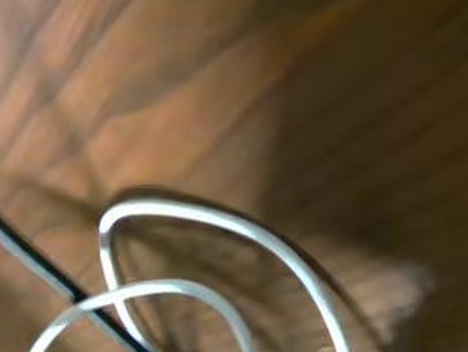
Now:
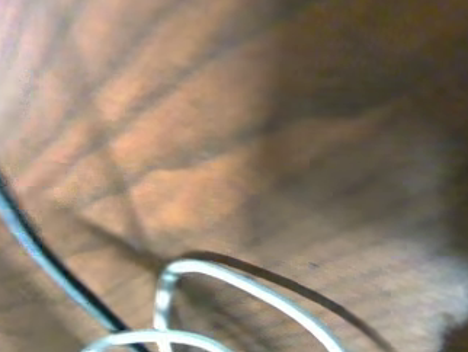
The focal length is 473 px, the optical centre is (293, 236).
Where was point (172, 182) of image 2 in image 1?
[132, 128]
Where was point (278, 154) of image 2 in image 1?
[244, 69]
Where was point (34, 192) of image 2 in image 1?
out of view
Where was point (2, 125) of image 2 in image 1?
out of view
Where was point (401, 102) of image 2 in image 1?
out of view
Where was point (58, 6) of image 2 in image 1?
out of view
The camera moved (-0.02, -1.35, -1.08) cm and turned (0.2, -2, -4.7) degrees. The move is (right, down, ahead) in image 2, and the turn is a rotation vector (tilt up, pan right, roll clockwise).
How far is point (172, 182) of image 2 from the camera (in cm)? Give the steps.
Match in image 1: (132, 128)
Lens distortion: small
Without the rotation = (132, 128) rotated by (-0.2, 2, 4.7) degrees = (159, 119)
Parallax in y = 119 − 182 = -63 px
Pixels from centre = 119 − 236 = -117 px
Depth = (focal length × move down − pixels from centre × move ahead) / parallax = (473 × (-1.35) − (-117) × (-1.08)) / (-63) = (-638.55 − 126.36) / (-63) = -764.91 / (-63) = 12.1 cm
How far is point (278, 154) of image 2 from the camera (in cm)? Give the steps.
Match in image 1: (244, 69)
Lens distortion: small
Without the rotation = (244, 69) rotated by (-0.2, 2, 4.7) degrees = (274, 69)
Parallax in y = 69 − 154 = -85 px
Pixels from centre = 69 − 236 = -167 px
Depth = (focal length × move down − pixels from centre × move ahead) / parallax = (473 × (-1.35) − (-167) × (-1.08)) / (-85) = (-638.55 − 180.36) / (-85) = -818.91 / (-85) = 9.6 cm
